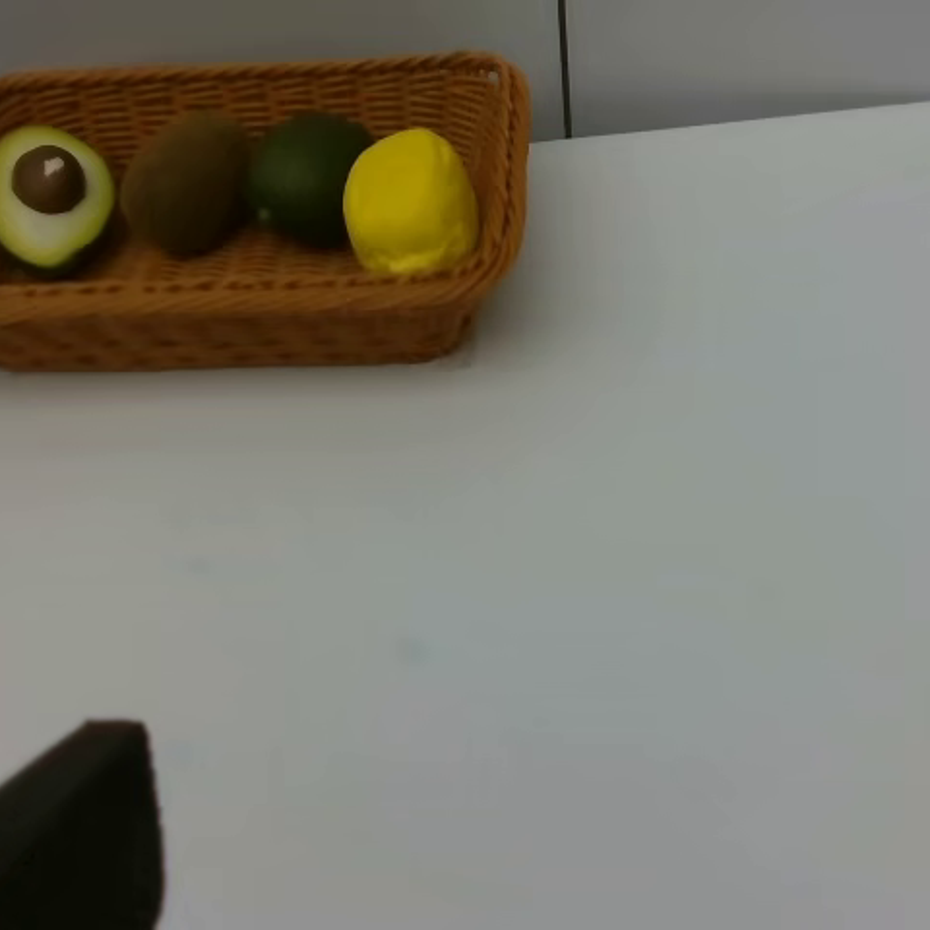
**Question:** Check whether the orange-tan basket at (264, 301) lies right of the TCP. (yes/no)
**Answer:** No.

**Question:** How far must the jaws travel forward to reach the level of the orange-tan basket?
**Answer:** 36.6 centimeters.

